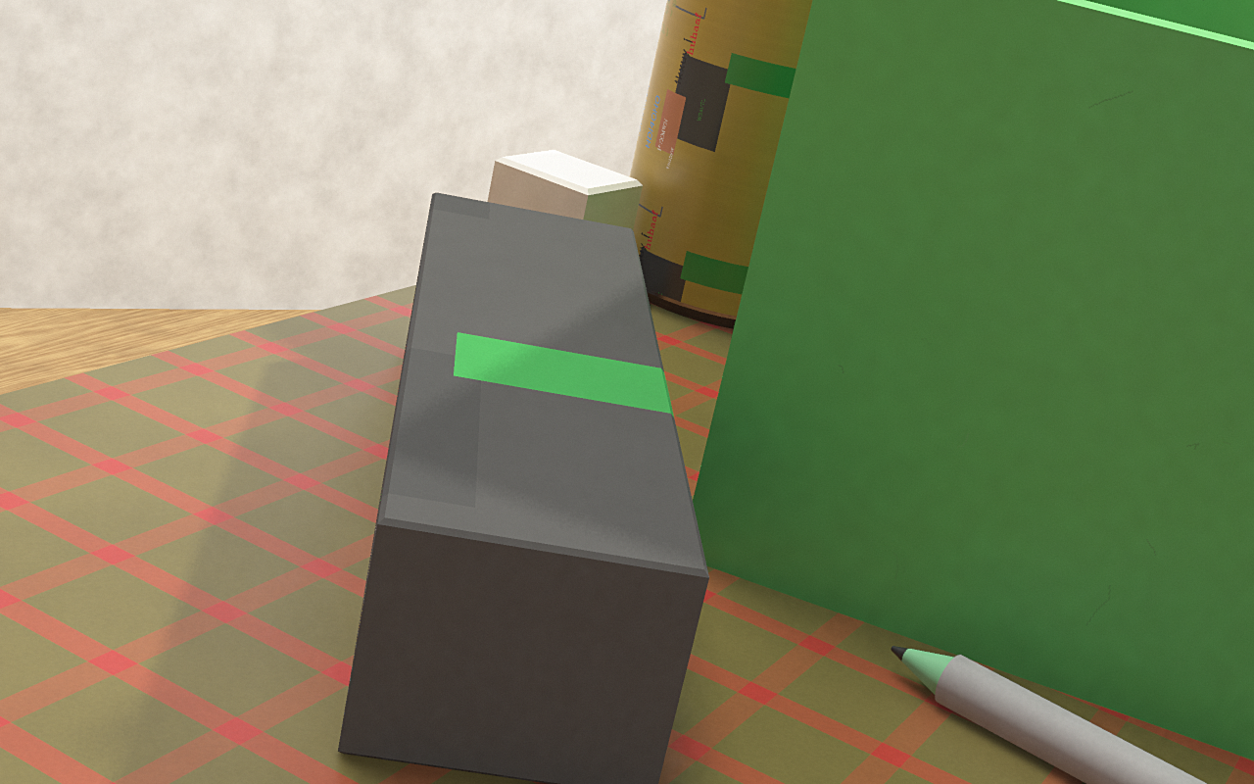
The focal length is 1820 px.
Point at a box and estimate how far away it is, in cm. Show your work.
Pixel: (528, 514)
Edges: (384, 472), (697, 524)
Size in pixels = √((697 − 384)² + (524 − 472)²) = 317 px
Actual size ≈ 4.8 cm
Depth = focal length × actual size ÷ size in pixels = 1820 × 4.8 ÷ 317 = 27.6 cm
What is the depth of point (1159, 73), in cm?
30.3
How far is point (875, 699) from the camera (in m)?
0.319
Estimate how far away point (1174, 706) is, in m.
0.330
